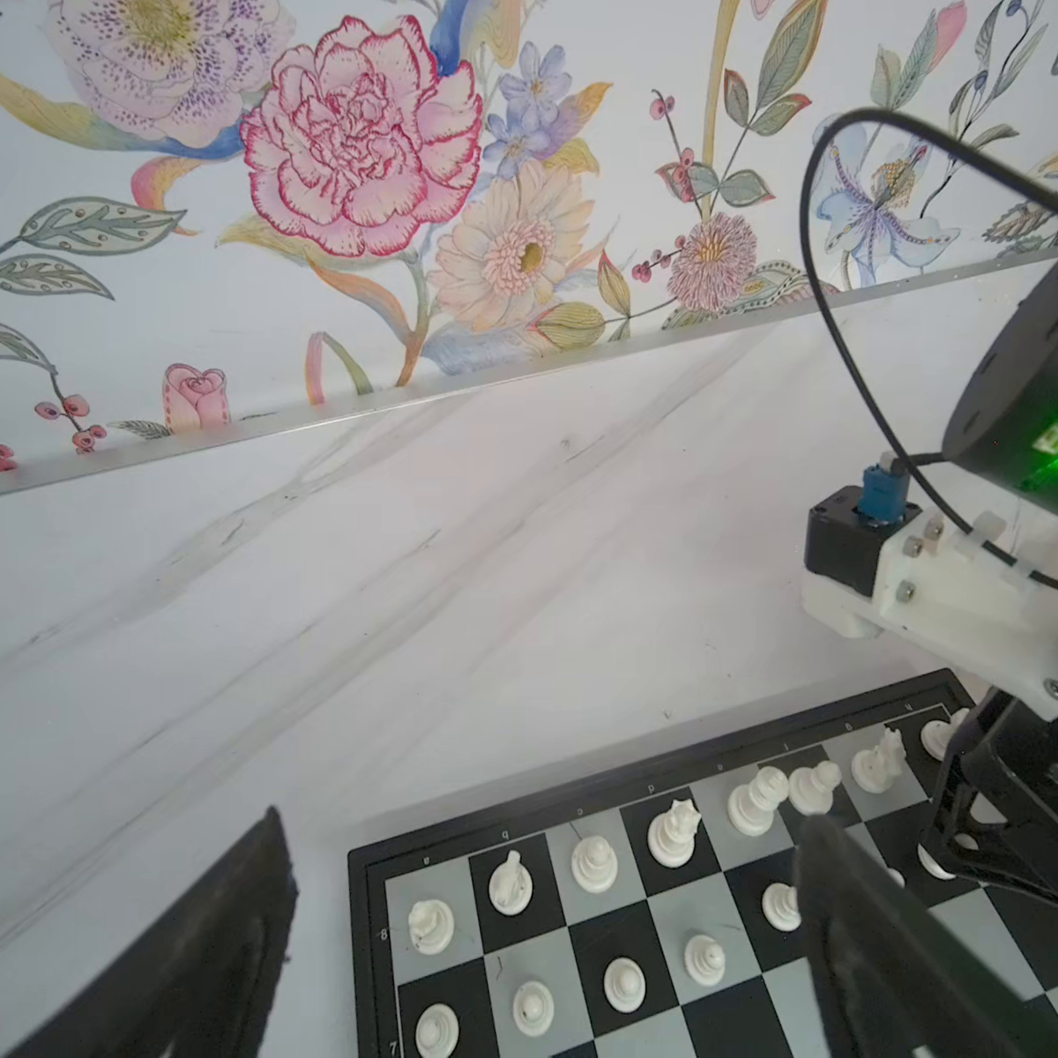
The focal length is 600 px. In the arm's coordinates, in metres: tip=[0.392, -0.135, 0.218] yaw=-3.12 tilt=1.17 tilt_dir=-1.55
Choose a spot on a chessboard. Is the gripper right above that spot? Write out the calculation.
Chessboard: pixel (556, 945)
Spot straight below the gripper: (537, 977)
Offset right in the image ≈ 0.008 m
Offset up in the image ≈ 0.010 m
Image right, in the arm's axes = (cos(yaw), sin(yaw)) = (cos(-3.12), sin(-3.12)) = (-1.000, -0.022)
Image up, in the arm's axes = (-sin(yaw), cos(yaw)) = (0.022, -1.000)
Move = offset right · image right + offset up · image up = 0.008 · (-1.000, -0.022) + 0.010 · (0.022, -1.000) = (-0.008, -0.010) m
Target = tip + move = (0.392, -0.135) + (-0.008, -0.010) = (0.384, -0.145) m
Distance to move = √((-0.008)² + (-0.010)²) = 0.013 m
Lined up (within 0.02 m)? 0.013 < 0.02, so yes
